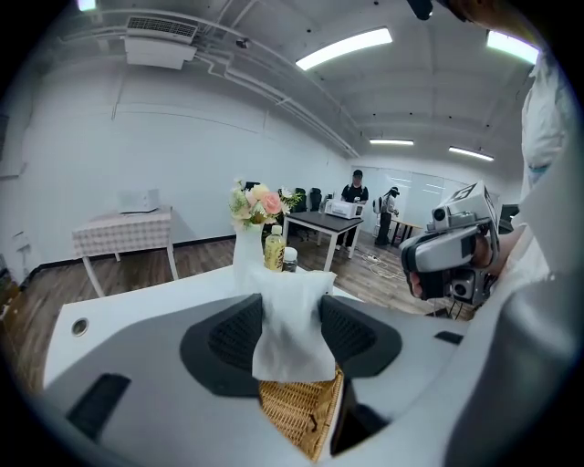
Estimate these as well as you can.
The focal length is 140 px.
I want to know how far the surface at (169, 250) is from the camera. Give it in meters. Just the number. 1.131
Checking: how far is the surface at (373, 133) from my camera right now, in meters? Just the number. 3.827
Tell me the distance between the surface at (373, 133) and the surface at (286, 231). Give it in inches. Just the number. 194.5
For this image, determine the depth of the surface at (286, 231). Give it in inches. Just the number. 74.2
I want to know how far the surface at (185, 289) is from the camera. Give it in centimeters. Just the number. 35.3
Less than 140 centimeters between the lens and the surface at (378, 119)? No.
